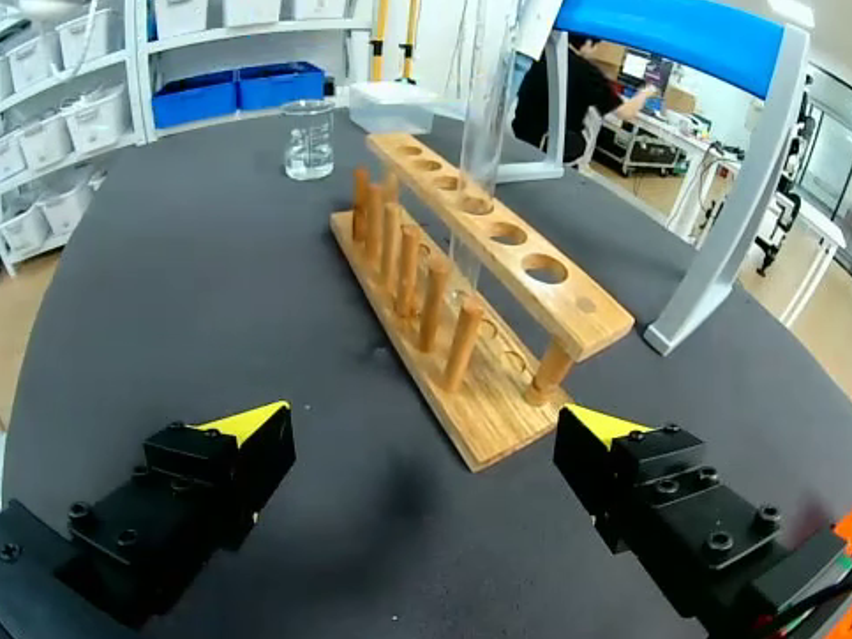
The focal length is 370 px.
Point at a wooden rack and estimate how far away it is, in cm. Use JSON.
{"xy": [496, 399], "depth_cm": 18.8}
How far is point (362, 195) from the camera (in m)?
0.258
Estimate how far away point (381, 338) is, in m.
0.234
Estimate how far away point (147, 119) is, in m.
1.240
